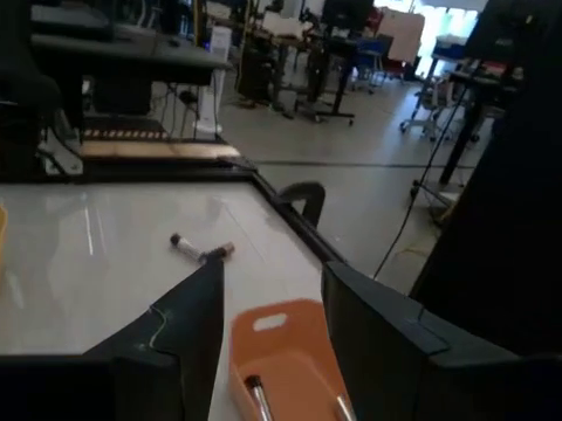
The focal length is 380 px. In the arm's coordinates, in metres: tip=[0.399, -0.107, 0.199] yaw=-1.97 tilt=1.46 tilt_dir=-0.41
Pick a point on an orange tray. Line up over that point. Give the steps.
Orange tray: at (286, 344)
Where the gripper would land: below the image
Offset right in the image ≈ 0.066 m
Offset up in the image ≈ 0.163 m
Image right, in the arm's axes = (cos(yaw), sin(yaw)) = (cos(-1.97), sin(-1.97)) = (-0.389, -0.921)
Image up, in the arm's axes = (-sin(yaw), cos(yaw)) = (0.921, -0.389)
Move = offset right × image right + offset up × image up = 0.066 × (-0.389, -0.921) + 0.163 × (0.921, -0.389) = (0.124, -0.124) m
Target = tip + move = (0.399, -0.107) + (0.124, -0.124) = (0.523, -0.231) m
Distance to move = √(0.124² + (-0.124)²) = 0.175 m
Already lined up (within 0.02 m)? 0.175 ≥ 0.02, so no
